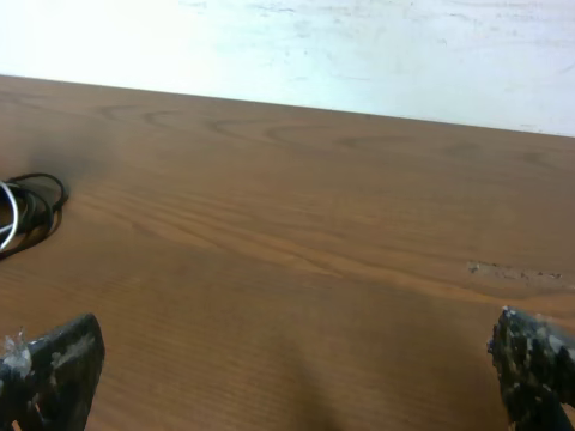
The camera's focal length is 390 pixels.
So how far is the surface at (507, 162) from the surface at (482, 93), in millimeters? 117 mm
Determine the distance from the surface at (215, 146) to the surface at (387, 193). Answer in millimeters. 231 mm
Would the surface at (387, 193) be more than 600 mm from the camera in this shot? No
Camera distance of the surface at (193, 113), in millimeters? 599 mm
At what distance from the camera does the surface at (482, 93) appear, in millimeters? 518 mm
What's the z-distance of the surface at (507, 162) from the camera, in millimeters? 459 mm
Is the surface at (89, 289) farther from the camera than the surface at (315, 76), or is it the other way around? The surface at (315, 76)
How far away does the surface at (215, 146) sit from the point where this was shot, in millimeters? 506 mm
